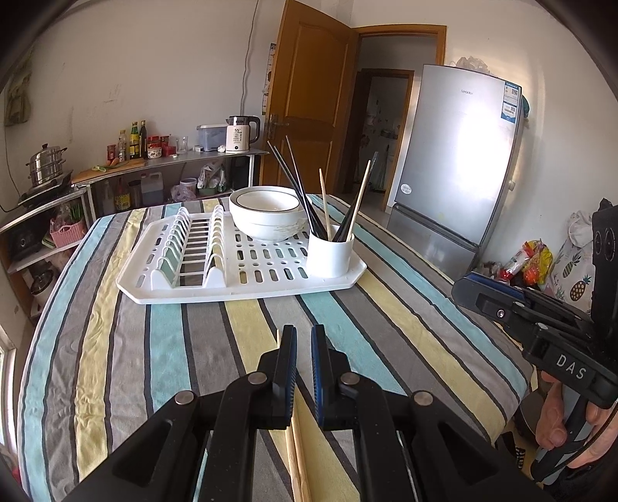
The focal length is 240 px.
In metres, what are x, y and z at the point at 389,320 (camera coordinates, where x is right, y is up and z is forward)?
(0.117, -0.070, 0.314)

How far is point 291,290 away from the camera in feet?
1.035

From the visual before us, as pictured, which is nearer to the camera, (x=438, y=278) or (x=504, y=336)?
(x=504, y=336)

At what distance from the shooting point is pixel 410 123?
2.294 m

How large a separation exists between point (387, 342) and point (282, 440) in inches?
6.95

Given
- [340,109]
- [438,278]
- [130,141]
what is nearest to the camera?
[438,278]

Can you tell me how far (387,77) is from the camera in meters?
2.273

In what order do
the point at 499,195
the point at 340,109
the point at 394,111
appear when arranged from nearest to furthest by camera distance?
the point at 499,195
the point at 340,109
the point at 394,111

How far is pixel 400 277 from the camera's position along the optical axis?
413 millimetres

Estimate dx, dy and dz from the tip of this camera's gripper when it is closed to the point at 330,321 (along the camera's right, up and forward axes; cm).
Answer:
(3.1, -3.0, 16.8)

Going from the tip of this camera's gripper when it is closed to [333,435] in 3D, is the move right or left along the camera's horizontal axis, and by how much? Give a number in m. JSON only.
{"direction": "right", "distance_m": 0.025}

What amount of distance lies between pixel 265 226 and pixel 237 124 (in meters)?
1.158

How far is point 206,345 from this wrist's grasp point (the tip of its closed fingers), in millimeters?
162

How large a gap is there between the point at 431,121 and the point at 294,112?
3.233 feet

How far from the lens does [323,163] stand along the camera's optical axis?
1.849 m

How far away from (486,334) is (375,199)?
11.265ft

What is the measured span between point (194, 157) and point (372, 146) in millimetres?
3175

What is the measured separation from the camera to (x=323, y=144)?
5.689 ft

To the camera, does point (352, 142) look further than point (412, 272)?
Yes

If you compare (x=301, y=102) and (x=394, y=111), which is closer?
(x=301, y=102)

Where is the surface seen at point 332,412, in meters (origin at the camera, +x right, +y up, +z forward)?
(0.008, -0.046, 0.067)

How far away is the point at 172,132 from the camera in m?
1.232

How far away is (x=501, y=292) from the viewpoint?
10.9 centimetres

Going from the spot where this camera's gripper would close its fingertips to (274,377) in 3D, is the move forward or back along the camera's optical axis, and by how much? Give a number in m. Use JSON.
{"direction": "back", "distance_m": 0.050}

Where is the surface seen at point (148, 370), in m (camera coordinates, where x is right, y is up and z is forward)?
(-0.165, -0.106, 0.193)

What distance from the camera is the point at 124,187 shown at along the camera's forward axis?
111.3 centimetres

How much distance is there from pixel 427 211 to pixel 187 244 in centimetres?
99.9
